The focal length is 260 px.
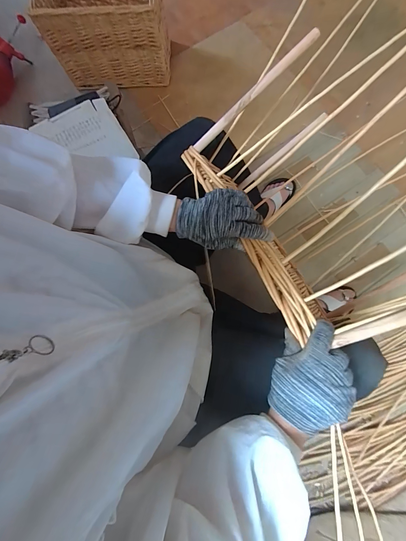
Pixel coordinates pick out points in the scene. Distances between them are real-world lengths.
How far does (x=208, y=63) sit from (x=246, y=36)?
1.008ft

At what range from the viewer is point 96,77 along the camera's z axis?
1.002 meters

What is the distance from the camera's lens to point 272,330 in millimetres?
454

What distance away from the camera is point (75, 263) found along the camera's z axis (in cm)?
29.9

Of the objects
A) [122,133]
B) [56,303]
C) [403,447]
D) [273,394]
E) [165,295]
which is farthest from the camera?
[403,447]

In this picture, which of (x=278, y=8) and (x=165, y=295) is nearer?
(x=165, y=295)

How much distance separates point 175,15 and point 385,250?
1353 millimetres

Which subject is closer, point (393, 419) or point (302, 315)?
point (302, 315)

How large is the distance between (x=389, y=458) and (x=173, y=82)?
1549mm

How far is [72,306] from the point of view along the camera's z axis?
0.875 ft

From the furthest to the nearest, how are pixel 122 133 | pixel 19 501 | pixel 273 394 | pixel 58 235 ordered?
pixel 122 133 > pixel 273 394 > pixel 58 235 > pixel 19 501

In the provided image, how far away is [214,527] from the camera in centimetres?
27.3

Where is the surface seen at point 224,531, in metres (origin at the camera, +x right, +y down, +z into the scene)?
(0.022, 0.251, 0.270)

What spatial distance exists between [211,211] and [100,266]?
0.166 meters

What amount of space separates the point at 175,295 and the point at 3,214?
9.91 inches

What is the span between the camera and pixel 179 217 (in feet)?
1.286

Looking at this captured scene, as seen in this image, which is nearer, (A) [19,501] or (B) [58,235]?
(A) [19,501]

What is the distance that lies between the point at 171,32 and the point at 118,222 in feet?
4.348

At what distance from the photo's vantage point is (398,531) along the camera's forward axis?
706 millimetres

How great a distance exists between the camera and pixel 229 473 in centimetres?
30.6

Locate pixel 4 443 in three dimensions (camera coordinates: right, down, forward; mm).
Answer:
(-122, 105, 171)

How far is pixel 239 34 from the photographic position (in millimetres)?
1123

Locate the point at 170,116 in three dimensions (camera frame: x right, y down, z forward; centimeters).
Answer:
(-13.0, -62.7, 100.7)
